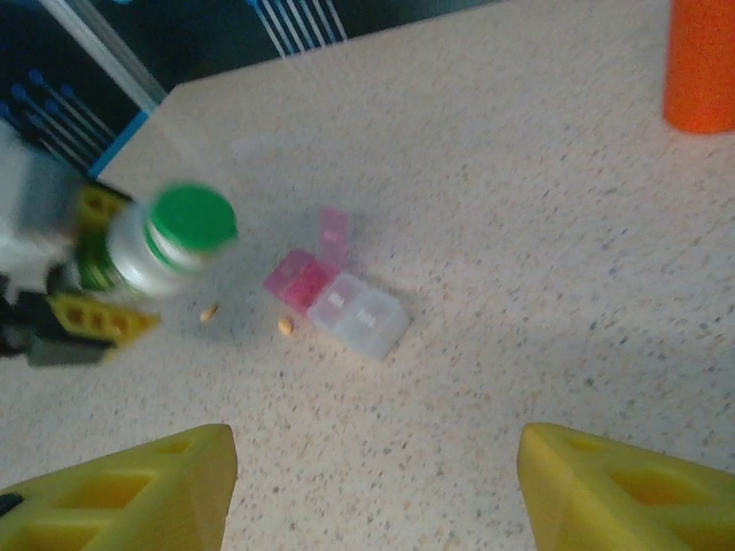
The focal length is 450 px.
Depth estimate for the speckled worktop at (552, 207), please.
Answer: ~29.2 centimetres
For this image, determine the depth of the white bottle at (155, 242).
Answer: ~21.2 centimetres
how far is it the white bottle at (155, 242) to the speckled worktop at (552, 207)
Answer: ~23.7 centimetres
What's the range from the camera to the point at (663, 377)?
Answer: ~20.8 centimetres
Who is nearer to the camera, the point at (84, 35) or the point at (211, 386)?
Answer: the point at (211, 386)
Please estimate how far the point at (84, 35) lies from the point at (438, 350).
Answer: ~79.6 centimetres
